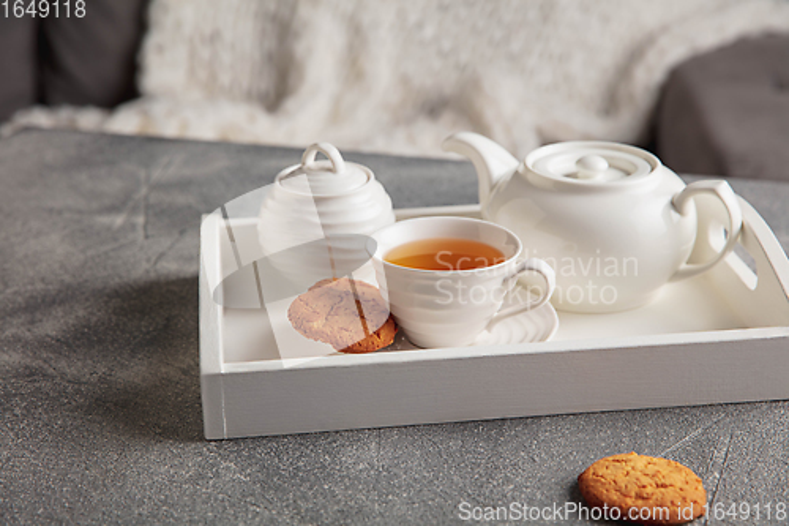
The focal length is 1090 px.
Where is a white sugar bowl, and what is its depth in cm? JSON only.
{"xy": [322, 217], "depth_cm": 80.2}
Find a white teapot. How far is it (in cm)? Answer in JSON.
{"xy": [598, 215], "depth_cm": 76.8}
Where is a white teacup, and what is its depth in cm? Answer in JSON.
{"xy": [453, 289], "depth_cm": 72.0}
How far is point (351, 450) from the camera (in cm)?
70.3
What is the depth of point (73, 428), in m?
0.72
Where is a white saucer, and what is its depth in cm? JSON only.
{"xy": [505, 327], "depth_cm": 78.3}
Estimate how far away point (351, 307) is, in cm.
75.3
